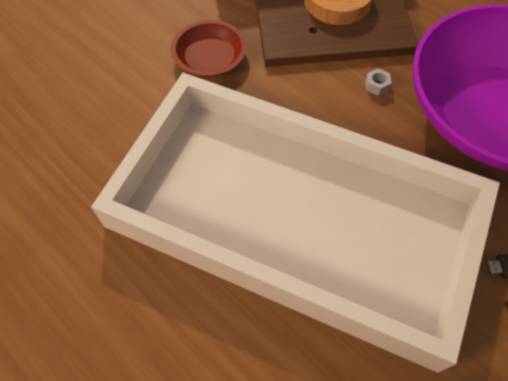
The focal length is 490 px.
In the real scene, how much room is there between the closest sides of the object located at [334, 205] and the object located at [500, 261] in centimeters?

about 1.0 centimeters

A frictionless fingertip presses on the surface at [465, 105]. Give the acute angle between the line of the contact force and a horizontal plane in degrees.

about 90 deg

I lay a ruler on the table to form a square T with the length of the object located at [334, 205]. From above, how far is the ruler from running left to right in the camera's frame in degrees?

about 65 deg

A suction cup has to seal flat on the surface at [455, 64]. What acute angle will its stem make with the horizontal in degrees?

about 54 deg

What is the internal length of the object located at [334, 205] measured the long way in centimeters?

about 19.3 centimeters

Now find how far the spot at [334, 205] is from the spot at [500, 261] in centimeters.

about 10.1 centimeters

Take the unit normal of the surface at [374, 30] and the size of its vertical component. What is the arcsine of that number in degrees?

about 90 deg

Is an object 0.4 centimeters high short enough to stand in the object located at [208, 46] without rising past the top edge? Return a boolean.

true

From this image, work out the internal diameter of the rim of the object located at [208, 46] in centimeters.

about 4.9 centimeters

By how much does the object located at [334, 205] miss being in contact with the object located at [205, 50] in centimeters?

about 1.6 centimeters

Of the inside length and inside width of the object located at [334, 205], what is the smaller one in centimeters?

about 9.4 centimeters

